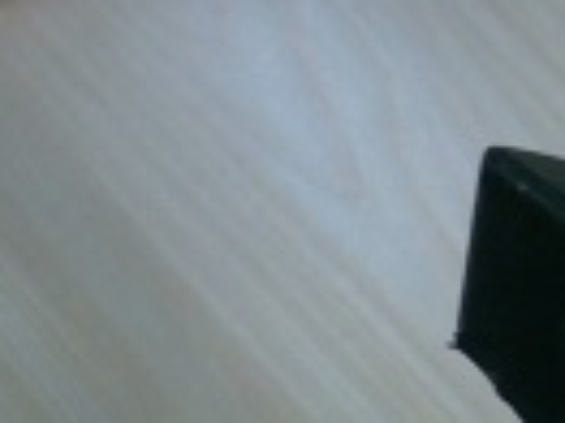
In camera coordinates, the spot at (377, 88) has a depth of 26.8 cm.
In camera coordinates, the spot at (174, 226) has a depth of 26.0 cm.
In camera coordinates, the spot at (291, 265) has a depth of 26.8 cm.
